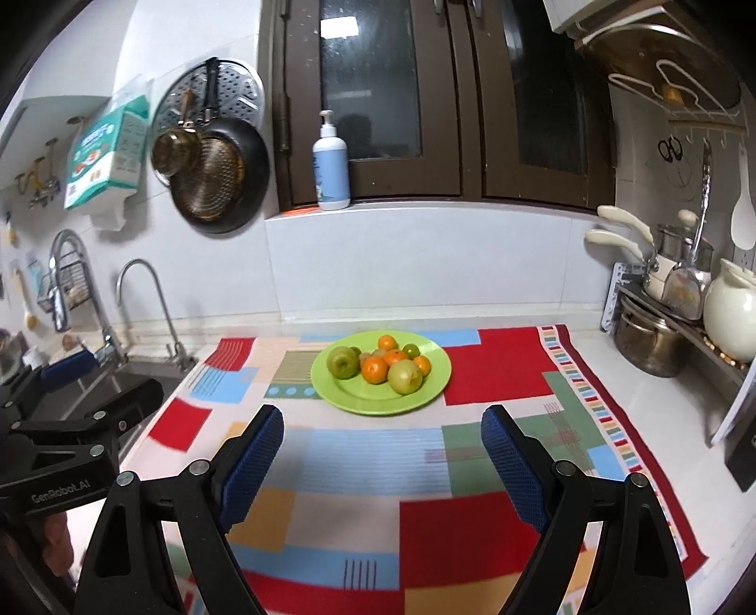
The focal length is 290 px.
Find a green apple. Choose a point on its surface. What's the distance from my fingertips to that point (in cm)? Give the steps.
Where the fingertips would meet: at (384, 405), depth ≈ 12.9 cm
Green apple: at (343, 362), depth ≈ 43.5 cm
Forward = object depth − fingertip depth = 43.5 − 12.9 = 30.6 cm
Right of the fingertips ≈ -6.0 cm
Down from the fingertips ≈ 1.9 cm
Distance = √(forward² + right² + down²) = √(30.6² + (-6.0)² + 1.9²) = 31.2 cm
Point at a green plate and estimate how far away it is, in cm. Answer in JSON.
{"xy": [344, 397], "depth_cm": 40.0}
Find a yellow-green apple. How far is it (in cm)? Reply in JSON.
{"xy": [404, 377], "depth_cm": 39.0}
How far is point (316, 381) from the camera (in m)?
0.43
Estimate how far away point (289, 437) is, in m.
0.35
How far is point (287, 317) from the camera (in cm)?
56.9
